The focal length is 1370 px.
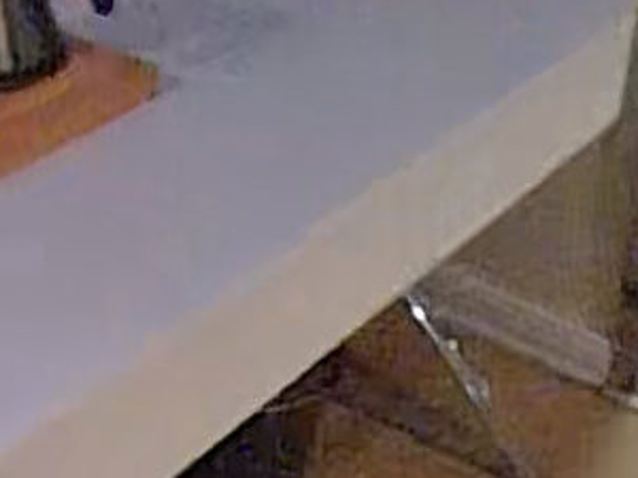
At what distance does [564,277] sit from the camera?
2.186m

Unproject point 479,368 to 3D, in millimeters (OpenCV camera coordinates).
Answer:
(267, 216, 2274)

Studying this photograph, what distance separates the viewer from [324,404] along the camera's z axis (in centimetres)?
208.3

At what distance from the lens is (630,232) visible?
2083mm

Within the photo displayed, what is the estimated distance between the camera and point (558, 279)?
2191 millimetres

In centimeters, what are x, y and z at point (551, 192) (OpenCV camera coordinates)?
(36.6, -7.3, 213.1)

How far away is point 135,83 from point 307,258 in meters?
0.262

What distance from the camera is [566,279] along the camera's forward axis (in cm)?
218.3

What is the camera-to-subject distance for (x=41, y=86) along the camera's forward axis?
1354 mm

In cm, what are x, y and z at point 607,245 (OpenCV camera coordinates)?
(45.0, 1.1, 211.1)

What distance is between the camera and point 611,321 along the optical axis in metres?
2.220

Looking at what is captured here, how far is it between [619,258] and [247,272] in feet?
3.060

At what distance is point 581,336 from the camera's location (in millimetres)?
2239
